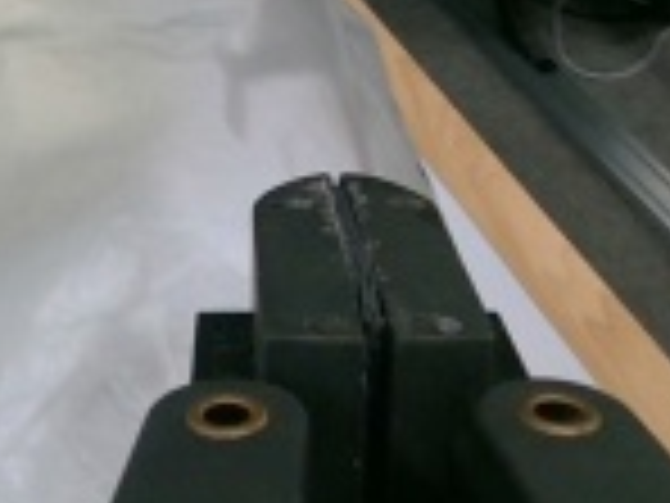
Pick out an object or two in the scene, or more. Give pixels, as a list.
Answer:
- bag (2, 183)

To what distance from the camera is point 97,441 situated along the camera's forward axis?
479 millimetres

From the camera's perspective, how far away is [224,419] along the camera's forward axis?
7.5cm

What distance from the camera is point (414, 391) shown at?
0.264ft

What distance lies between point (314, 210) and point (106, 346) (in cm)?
41.2

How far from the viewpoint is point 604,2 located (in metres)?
1.804

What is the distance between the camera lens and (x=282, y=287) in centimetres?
8.8

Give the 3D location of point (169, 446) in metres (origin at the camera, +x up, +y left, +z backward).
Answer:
(-0.014, 0.012, -0.070)

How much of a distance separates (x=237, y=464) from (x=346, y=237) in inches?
1.48

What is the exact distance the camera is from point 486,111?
1646mm

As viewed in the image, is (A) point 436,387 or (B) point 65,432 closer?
(A) point 436,387

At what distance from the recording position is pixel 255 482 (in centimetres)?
6.6

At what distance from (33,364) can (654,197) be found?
1231 millimetres

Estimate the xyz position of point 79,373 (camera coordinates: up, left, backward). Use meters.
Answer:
(-0.062, 0.130, -0.495)

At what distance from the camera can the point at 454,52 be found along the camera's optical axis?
1738 millimetres
